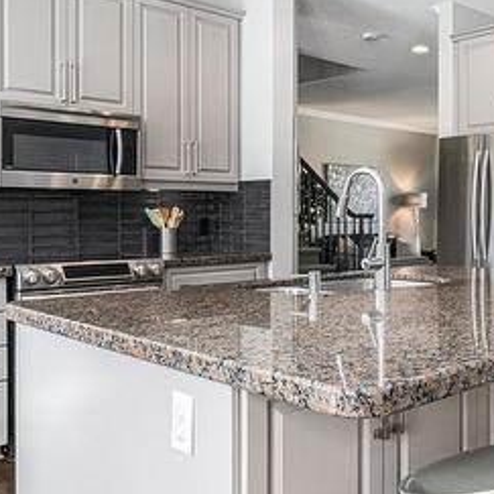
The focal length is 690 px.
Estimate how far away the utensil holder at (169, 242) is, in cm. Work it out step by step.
Opposite edges: (168, 228), (168, 260)
True size ≈ 19.1 cm
Apparent size = 260 - 228 = 32 px
Depth = focal length × true size / apparent size = 690 × 19.1 / 32 = 411.8 cm
